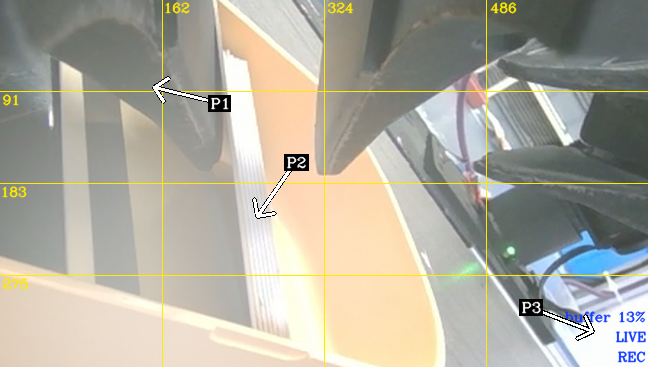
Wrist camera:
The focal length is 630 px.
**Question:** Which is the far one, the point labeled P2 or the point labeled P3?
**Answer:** point labeled P3

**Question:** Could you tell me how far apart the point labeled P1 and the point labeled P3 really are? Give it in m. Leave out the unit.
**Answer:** 0.812

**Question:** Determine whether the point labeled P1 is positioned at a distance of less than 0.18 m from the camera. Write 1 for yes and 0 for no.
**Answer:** 1

